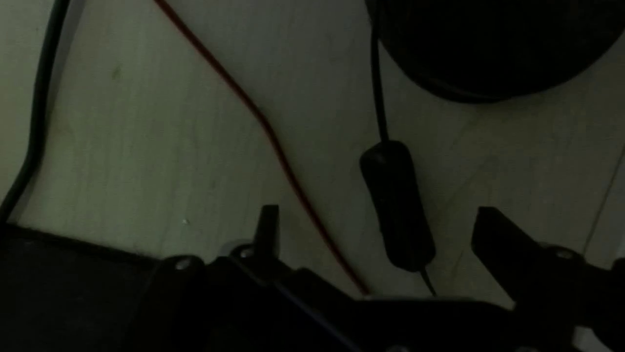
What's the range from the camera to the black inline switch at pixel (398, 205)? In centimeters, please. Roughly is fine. 15 cm
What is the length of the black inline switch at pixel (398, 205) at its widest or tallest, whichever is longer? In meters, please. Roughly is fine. 0.06 m
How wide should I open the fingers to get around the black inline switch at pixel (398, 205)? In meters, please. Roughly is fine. 0.02 m
